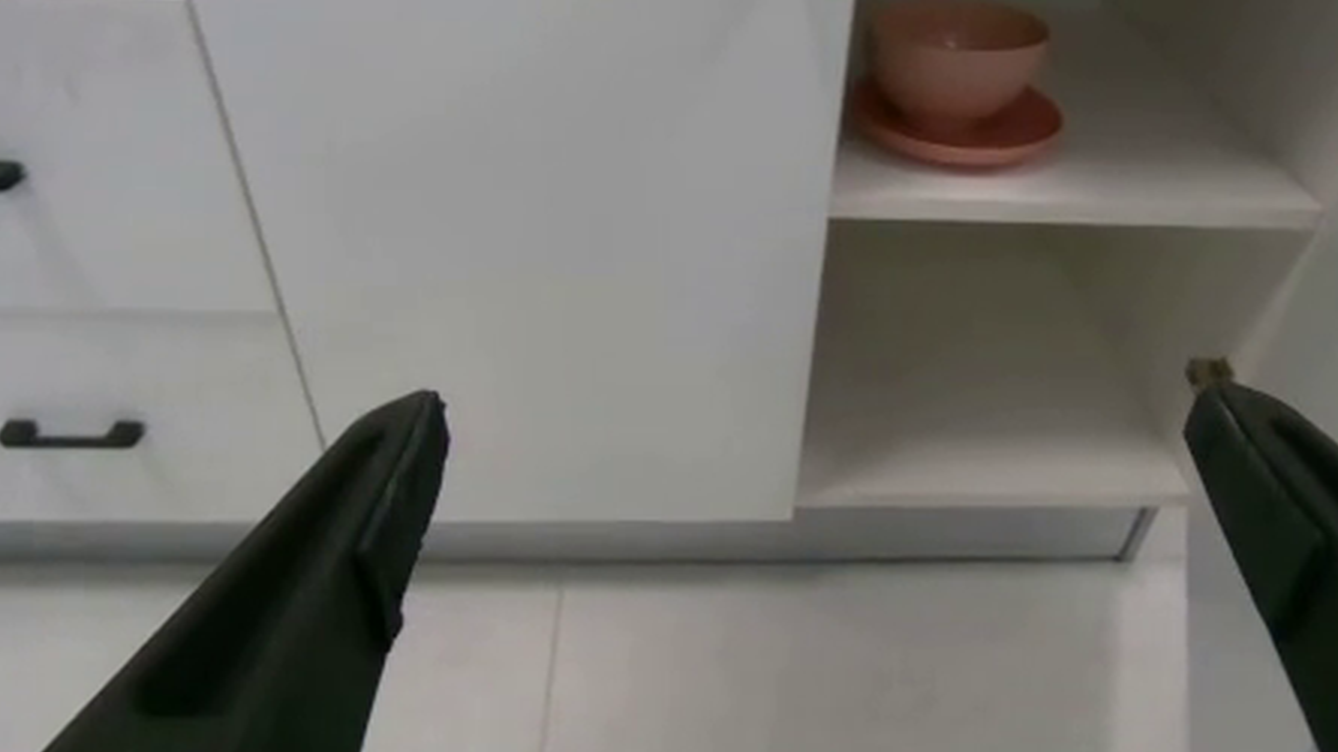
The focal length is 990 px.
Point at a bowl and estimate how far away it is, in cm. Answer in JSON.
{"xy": [942, 94], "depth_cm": 73.7}
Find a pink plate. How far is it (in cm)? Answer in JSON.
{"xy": [1002, 139], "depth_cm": 75.1}
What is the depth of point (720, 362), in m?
0.75
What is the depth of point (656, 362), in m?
0.75
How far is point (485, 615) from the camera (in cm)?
89.0
